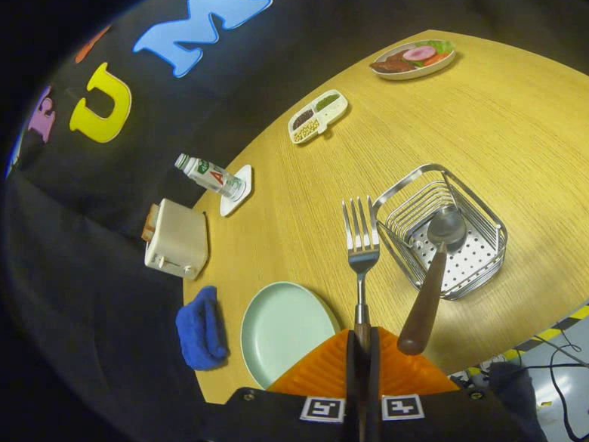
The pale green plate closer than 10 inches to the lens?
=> no
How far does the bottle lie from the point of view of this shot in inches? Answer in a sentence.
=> The bottle sits 25 inches from the camera.
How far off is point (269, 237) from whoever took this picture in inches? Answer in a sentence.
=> Relative to the camera, point (269, 237) sits at a depth of 20 inches.
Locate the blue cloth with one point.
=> (201, 328)
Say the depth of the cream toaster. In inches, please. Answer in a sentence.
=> Measured from the camera, the cream toaster is 25 inches away.
